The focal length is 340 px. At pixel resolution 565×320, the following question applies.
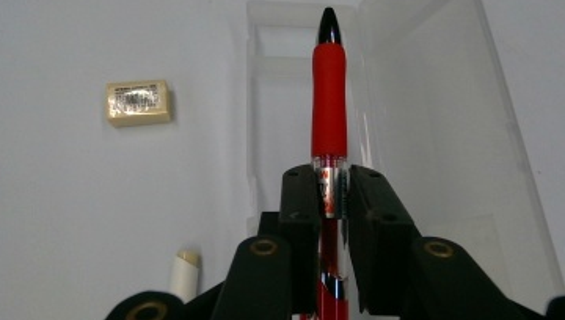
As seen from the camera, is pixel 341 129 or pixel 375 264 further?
pixel 341 129

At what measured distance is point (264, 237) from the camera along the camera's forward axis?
0.071 metres

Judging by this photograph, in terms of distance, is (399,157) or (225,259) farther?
(399,157)

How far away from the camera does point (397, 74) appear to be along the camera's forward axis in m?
0.232

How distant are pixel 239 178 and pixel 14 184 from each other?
118mm

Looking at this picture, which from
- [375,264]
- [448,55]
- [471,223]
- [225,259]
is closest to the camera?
[375,264]

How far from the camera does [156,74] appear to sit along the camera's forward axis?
8.46 inches

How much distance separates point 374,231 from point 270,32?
195 mm

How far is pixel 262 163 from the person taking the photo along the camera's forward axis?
7.92 inches

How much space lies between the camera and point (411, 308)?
0.212ft

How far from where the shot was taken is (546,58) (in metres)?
0.250

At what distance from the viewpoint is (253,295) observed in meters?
0.054

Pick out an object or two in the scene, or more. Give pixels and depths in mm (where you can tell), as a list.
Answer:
- red pen [328, 98]: 90 mm
- cream eraser [137, 104]: 193 mm
- clear plastic pencil case [452, 137]

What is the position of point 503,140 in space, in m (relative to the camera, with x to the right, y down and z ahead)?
(0.147, -0.013, 0.221)

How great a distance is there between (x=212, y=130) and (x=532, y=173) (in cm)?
20.7

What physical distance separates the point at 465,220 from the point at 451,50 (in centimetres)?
15.4

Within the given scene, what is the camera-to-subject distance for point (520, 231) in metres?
0.194

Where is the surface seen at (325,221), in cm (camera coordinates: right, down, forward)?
(1.1, 1.6, 8.9)
